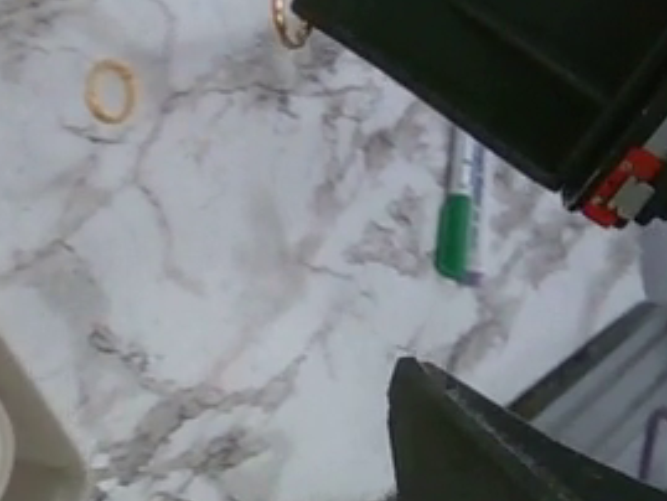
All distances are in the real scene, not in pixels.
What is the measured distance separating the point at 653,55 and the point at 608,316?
0.48 meters

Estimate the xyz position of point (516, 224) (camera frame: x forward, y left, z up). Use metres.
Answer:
(0.615, -0.097, 0.014)

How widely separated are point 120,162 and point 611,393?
439mm

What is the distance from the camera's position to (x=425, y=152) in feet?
1.76

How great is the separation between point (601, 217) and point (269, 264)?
7.63 inches

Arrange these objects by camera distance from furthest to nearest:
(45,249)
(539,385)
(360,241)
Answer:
(539,385) → (360,241) → (45,249)

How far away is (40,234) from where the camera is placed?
1.108 ft

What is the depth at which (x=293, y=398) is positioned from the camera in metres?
0.45

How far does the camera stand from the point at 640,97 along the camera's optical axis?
0.843 ft

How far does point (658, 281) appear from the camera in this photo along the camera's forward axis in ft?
2.65

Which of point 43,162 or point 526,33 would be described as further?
point 43,162

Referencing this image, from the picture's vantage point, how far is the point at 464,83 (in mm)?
275

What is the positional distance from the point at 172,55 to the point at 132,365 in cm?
11.4

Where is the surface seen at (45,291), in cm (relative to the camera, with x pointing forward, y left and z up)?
(33.9, 9.4, -1.3)

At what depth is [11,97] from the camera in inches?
12.91

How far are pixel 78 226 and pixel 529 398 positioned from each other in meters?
0.35

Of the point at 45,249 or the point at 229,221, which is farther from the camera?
the point at 229,221

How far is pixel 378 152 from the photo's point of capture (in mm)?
502

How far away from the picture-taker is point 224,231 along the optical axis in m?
0.41

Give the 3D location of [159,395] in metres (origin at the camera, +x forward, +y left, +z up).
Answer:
(0.382, 0.063, -0.052)

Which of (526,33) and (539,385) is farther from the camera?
(539,385)

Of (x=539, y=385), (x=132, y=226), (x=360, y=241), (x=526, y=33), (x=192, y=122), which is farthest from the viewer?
(x=539, y=385)
